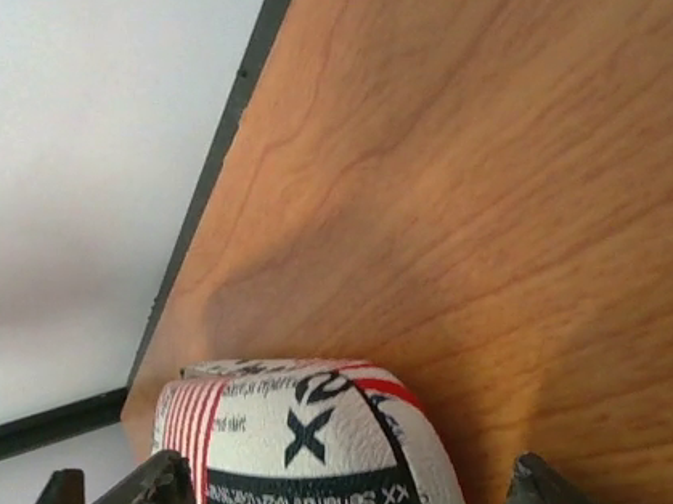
1. Please report the distance between the lens and point 601,421. I need it in inches.
The camera's distance to point 601,421 comes out to 3.3 inches.
2. Compared with point 286,42, is point 118,71 farther from the camera?
yes
3. Determine whether point 98,491 or point 379,52 is closer to the camera.
Of the two, point 98,491 and point 379,52, the one nearest the camera is point 379,52.
4. I want to know how far point 63,448 is from point 601,421. I need it in inches.
The estimated distance from point 601,421 to point 63,448 is 24.8 inches.
